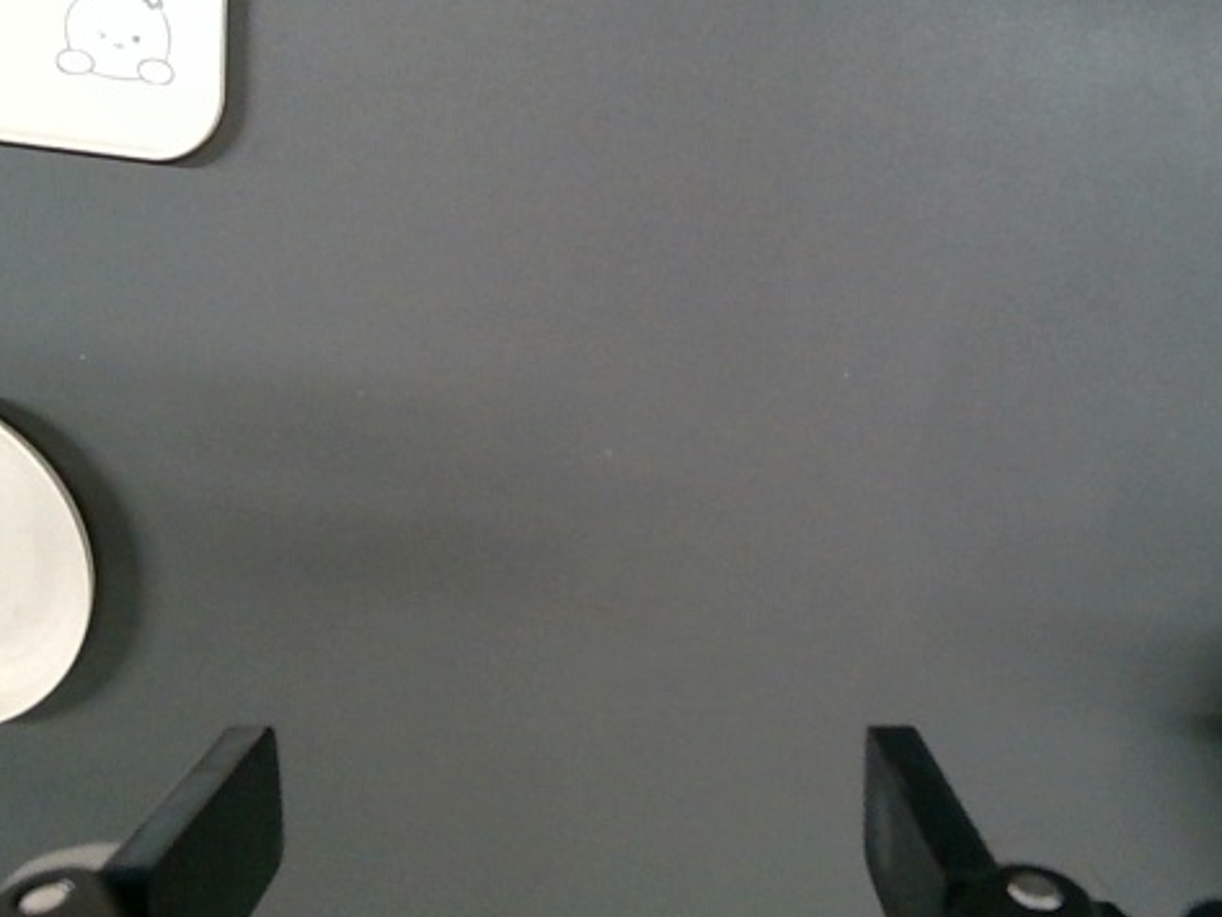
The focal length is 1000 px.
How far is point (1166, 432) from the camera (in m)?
0.49
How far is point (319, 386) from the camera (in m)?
0.52
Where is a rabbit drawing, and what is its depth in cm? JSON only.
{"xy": [114, 16], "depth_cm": 48.0}
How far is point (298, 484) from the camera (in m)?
0.53
